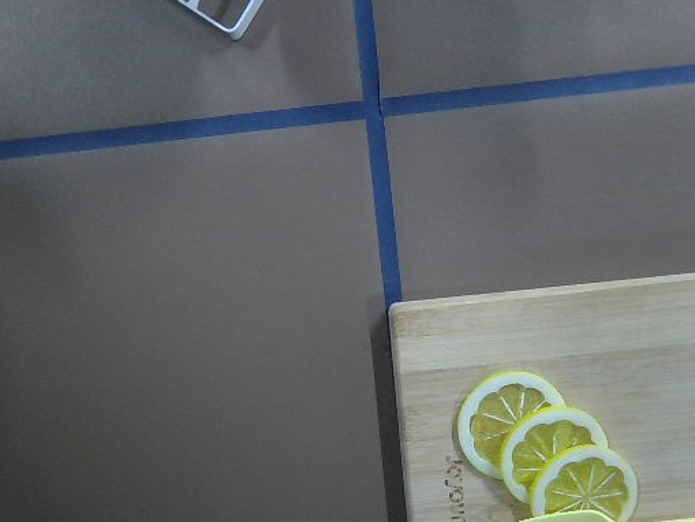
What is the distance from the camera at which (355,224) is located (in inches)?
13.71

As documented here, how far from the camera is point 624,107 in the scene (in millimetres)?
347

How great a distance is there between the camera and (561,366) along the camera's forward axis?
33.9 cm

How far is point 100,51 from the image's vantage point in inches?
13.52

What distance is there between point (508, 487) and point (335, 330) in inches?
4.93

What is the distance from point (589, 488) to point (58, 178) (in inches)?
13.06

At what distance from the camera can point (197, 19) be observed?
0.343 metres

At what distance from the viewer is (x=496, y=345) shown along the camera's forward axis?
33.8 centimetres

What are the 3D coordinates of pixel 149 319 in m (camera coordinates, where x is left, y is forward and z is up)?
(0.109, 0.349, -0.032)

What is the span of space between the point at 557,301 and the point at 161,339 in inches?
8.51

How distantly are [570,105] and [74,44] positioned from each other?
0.877 feet

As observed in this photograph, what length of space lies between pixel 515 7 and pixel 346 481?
0.900 ft

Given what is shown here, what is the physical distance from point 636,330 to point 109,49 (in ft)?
1.045

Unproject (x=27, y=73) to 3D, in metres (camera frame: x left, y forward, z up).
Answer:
(0.171, 0.344, 0.100)

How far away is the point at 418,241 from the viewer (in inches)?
13.73

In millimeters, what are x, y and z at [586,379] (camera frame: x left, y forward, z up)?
(-128, 339, -63)

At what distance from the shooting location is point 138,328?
349 mm

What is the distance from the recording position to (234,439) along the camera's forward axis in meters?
0.352
